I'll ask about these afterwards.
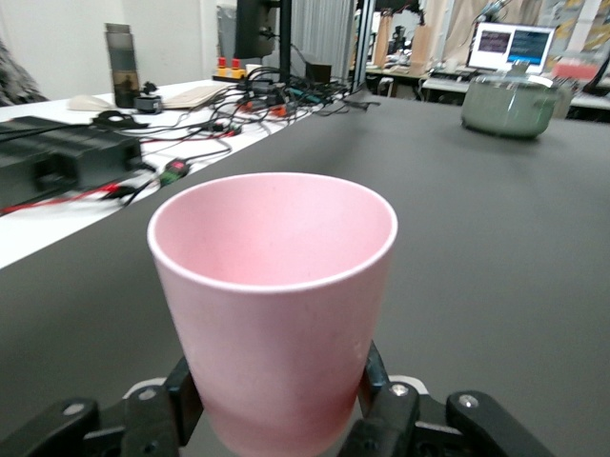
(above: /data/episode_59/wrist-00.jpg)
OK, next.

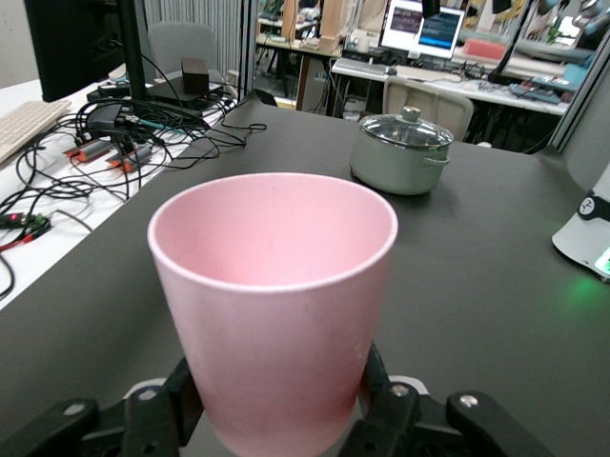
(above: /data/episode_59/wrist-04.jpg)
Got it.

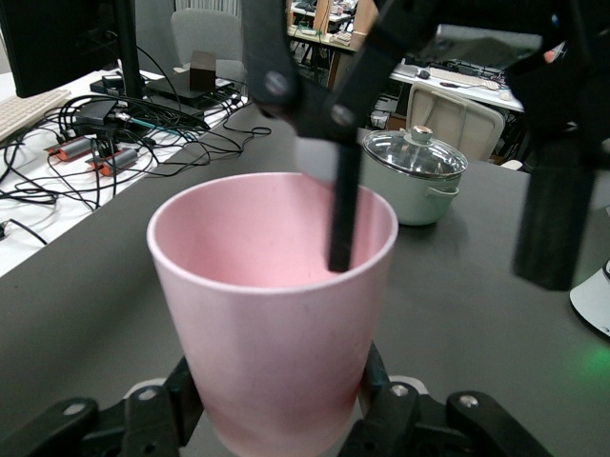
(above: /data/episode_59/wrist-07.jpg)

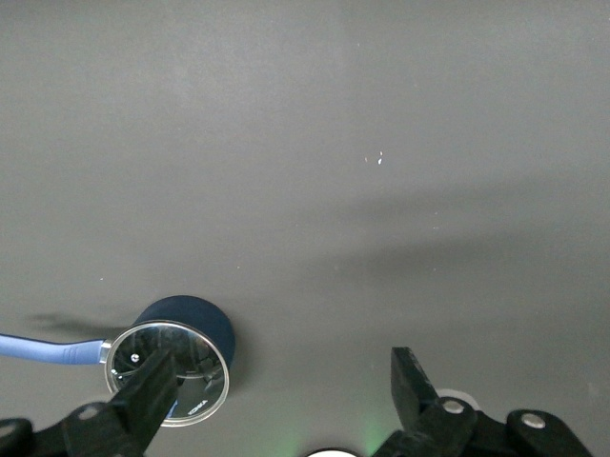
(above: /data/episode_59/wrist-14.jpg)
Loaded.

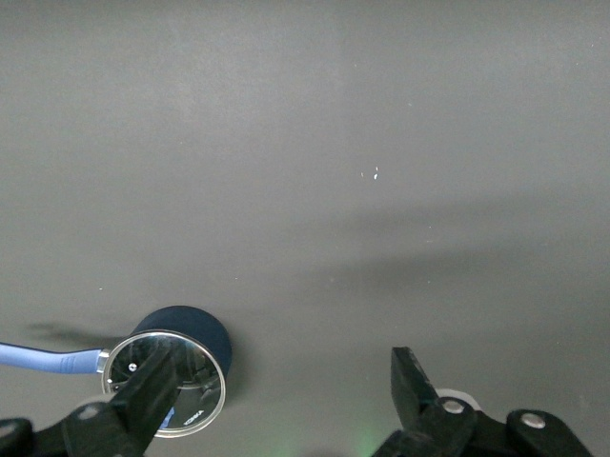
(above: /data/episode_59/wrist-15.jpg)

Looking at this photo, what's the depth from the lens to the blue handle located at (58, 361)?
52.6 centimetres
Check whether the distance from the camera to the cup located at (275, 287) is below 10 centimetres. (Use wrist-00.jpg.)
Yes
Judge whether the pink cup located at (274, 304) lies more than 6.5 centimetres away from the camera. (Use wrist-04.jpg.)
Yes
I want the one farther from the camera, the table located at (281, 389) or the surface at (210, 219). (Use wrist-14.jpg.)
The table located at (281, 389)
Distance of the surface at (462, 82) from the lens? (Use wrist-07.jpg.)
223.1 centimetres
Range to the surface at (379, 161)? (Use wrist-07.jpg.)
77.8 centimetres
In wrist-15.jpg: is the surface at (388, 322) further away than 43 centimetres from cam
Yes
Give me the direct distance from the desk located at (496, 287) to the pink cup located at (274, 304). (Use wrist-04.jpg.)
71.2 centimetres
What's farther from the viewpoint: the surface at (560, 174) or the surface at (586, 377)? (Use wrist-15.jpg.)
The surface at (586, 377)
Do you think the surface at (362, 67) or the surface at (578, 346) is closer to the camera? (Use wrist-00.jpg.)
The surface at (578, 346)
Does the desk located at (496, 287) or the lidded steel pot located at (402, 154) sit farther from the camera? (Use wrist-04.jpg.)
The lidded steel pot
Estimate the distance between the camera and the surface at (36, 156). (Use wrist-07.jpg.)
81.4 centimetres
